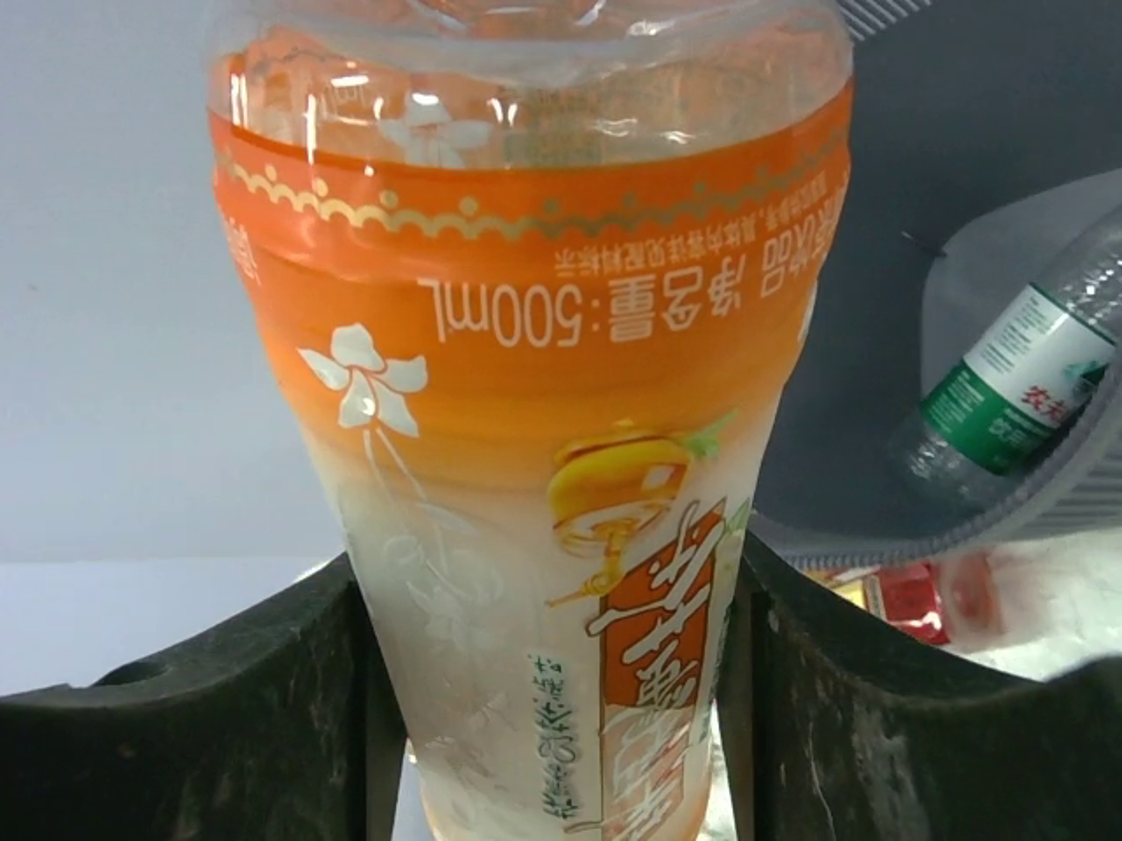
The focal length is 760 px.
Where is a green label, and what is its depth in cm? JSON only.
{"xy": [982, 424], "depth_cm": 41.2}
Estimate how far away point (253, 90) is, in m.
0.063
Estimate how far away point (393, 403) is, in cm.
7.1
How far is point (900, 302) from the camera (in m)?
0.506
